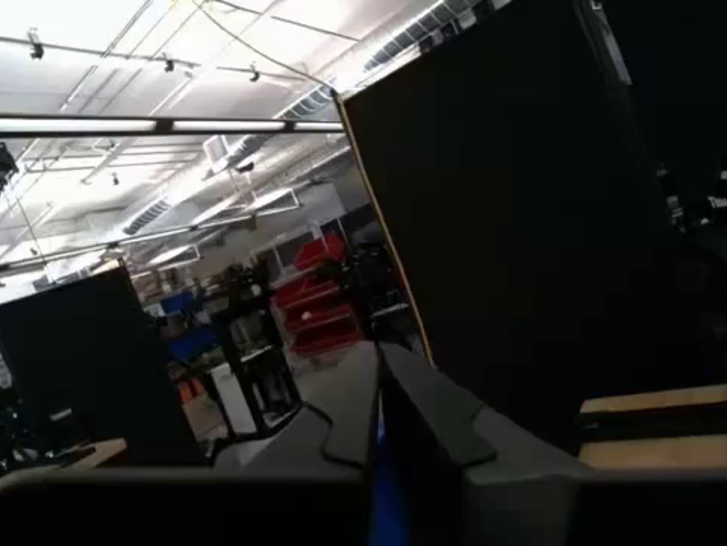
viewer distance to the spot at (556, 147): 106.7cm
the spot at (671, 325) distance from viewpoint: 104.5cm
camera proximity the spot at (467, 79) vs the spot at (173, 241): the spot at (467, 79)
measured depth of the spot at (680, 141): 101.0cm
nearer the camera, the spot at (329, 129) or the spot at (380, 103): the spot at (380, 103)
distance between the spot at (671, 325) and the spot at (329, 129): 231.3cm
